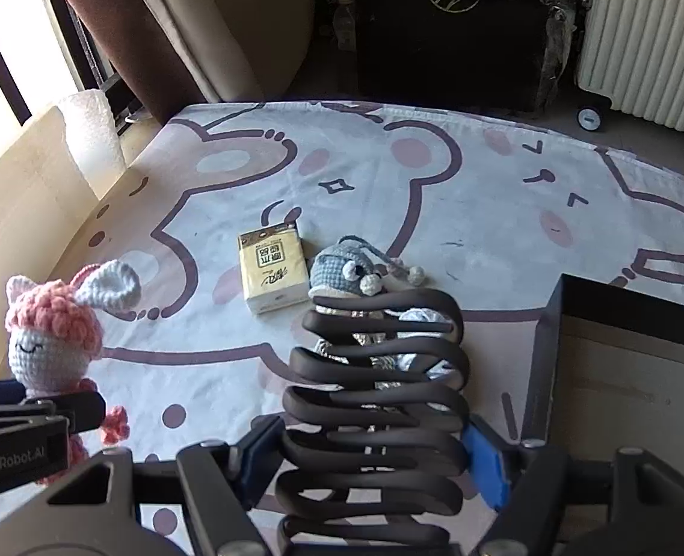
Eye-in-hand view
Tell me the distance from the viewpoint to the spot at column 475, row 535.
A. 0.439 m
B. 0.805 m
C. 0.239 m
C. 0.239 m
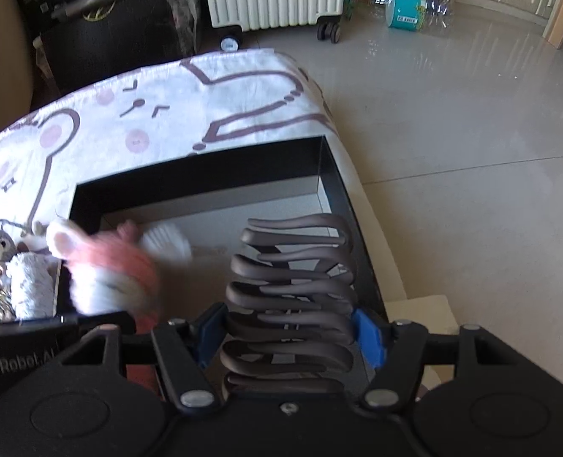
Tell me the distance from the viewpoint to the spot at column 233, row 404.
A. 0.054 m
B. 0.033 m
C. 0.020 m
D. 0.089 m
A. 0.054 m
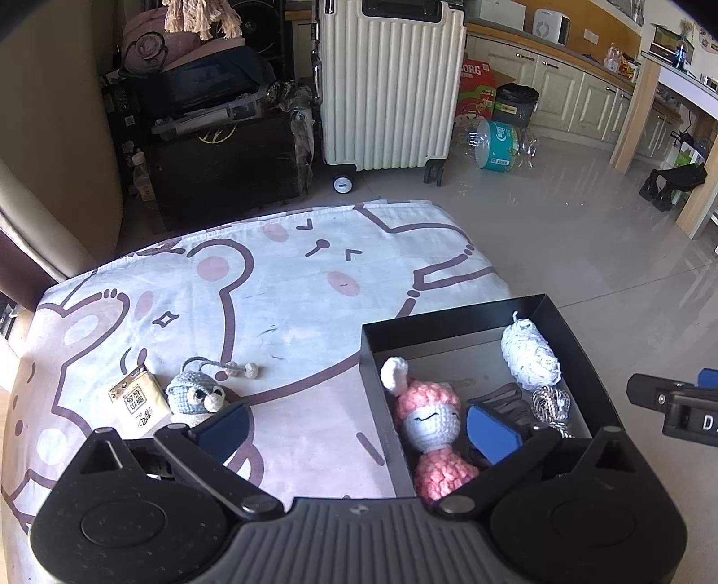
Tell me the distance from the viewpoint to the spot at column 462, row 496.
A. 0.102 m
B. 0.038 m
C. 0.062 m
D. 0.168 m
C. 0.062 m
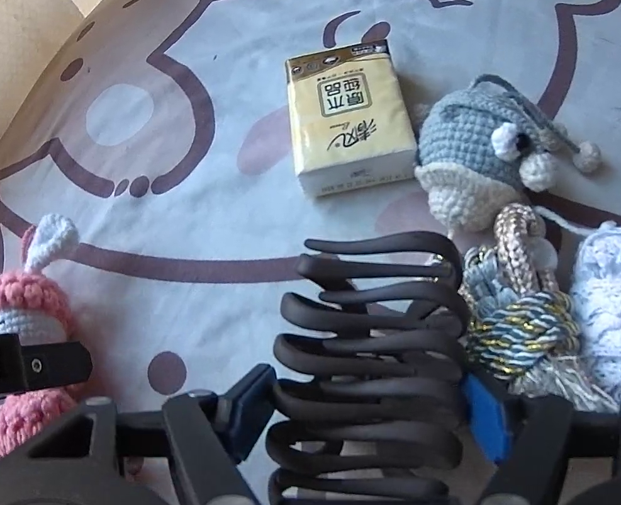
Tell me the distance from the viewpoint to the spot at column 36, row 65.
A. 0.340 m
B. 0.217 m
A. 0.340 m
